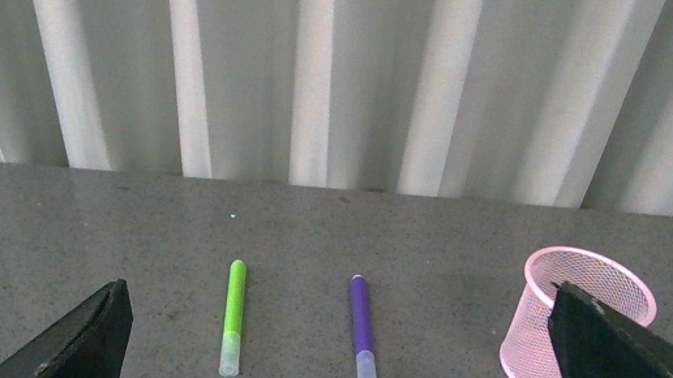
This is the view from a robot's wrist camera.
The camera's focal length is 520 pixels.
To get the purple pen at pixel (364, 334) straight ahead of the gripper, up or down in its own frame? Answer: Down.
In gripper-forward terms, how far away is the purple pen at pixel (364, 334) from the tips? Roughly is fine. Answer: 0.26 m.
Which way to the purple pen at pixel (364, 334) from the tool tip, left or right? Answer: Right.
